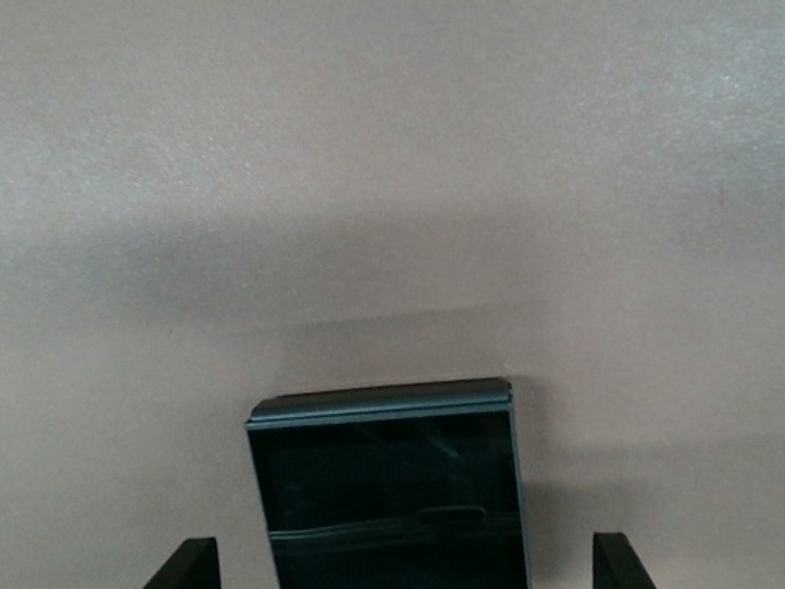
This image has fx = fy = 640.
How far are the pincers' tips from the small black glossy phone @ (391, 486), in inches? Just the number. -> 0.7
